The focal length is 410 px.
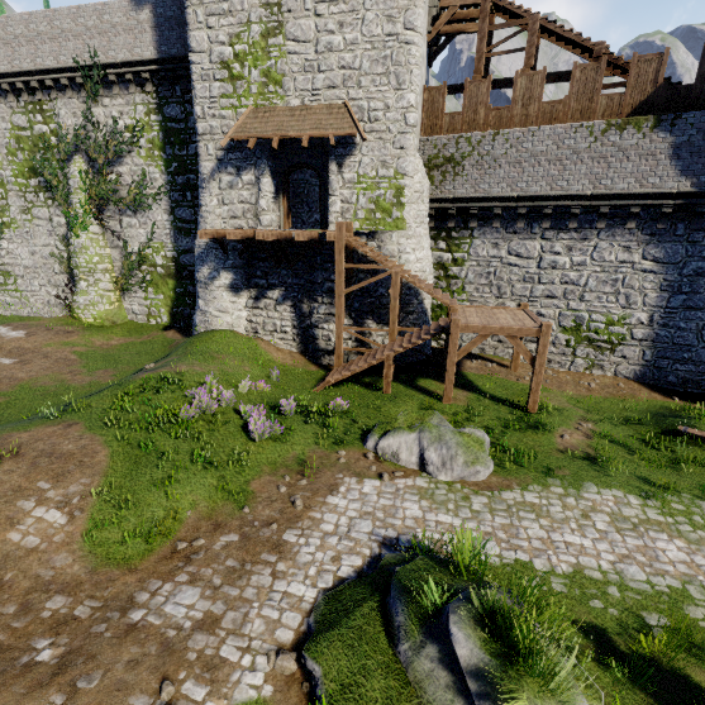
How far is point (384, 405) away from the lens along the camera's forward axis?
50.4ft

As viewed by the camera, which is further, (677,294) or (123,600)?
(677,294)

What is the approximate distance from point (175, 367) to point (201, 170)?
31.8 ft

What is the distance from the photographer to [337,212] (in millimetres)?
17906

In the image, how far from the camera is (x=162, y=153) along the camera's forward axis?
21.9 meters

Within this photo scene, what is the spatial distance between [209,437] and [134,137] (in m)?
18.7

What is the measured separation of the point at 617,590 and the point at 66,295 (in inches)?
1201

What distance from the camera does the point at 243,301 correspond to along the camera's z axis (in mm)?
20272

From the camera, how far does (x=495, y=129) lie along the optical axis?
1801cm

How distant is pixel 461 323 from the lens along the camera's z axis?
14.5m

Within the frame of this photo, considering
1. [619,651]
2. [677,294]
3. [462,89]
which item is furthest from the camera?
[462,89]

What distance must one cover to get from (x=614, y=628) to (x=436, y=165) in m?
17.7

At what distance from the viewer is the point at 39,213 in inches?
963

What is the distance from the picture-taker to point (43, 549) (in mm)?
7722

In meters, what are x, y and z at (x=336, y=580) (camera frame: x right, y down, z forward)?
(-0.33, 4.49, 7.81)

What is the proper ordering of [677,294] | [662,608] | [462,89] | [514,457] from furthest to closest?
[462,89] > [677,294] > [514,457] > [662,608]

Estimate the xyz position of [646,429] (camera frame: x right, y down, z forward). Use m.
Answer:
(10.09, 2.69, 14.31)

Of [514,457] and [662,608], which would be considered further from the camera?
[514,457]

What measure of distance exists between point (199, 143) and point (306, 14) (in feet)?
22.2

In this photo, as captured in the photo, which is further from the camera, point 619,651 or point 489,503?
point 489,503

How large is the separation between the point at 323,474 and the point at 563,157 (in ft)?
50.4

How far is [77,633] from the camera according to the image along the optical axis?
20.7ft

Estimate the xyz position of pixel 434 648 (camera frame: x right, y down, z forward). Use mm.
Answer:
(1162, 4219, 5680)
